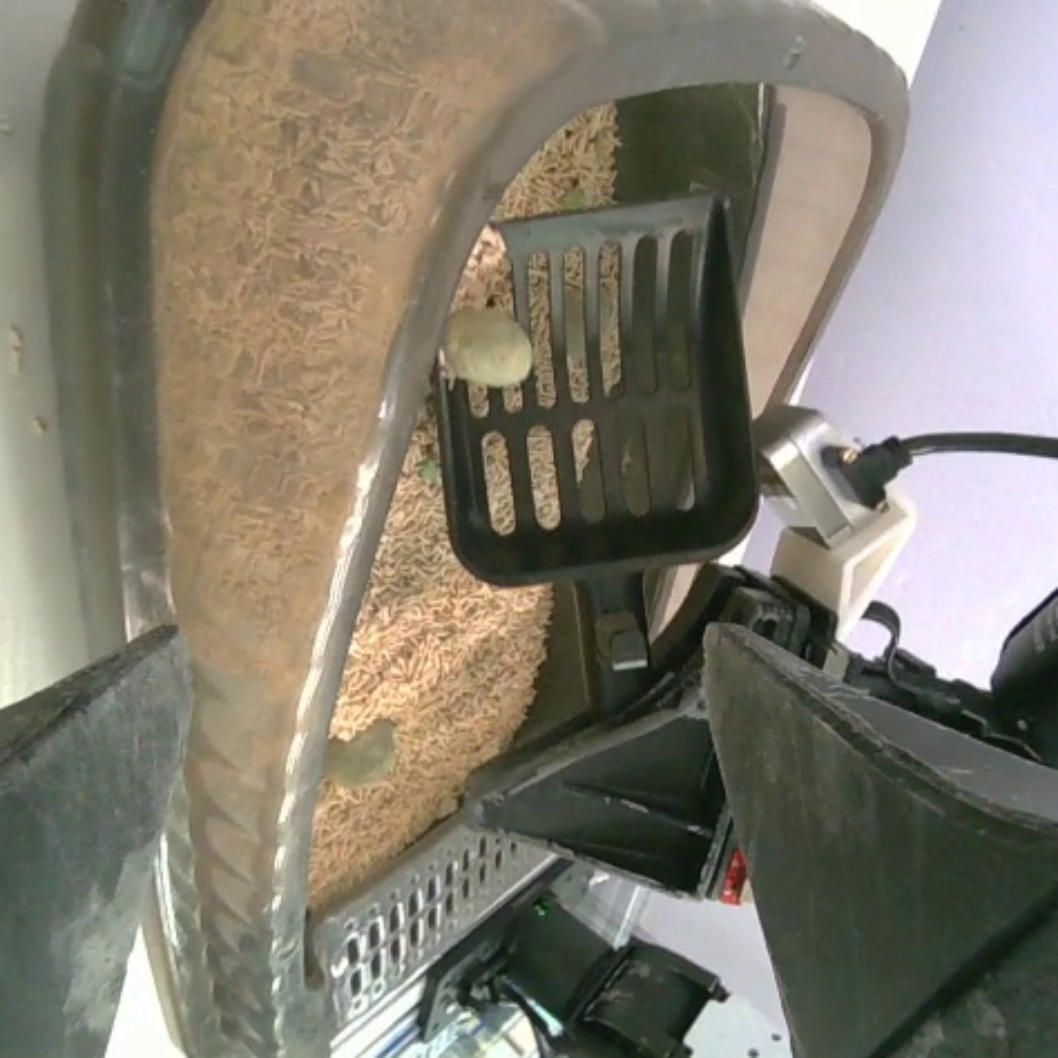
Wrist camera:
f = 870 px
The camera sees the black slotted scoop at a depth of 29 centimeters.
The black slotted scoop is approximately 10 centimeters in width.
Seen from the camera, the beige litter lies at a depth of 36 centimeters.
